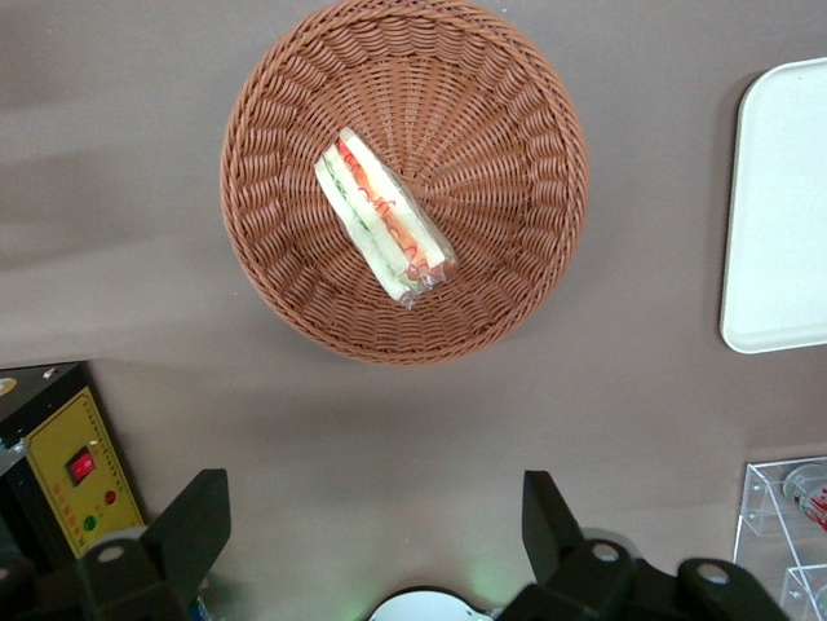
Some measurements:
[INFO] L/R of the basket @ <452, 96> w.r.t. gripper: right
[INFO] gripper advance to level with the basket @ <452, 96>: 28.2 cm
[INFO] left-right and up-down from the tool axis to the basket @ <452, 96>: right: 4.3 cm, then up: 19.0 cm
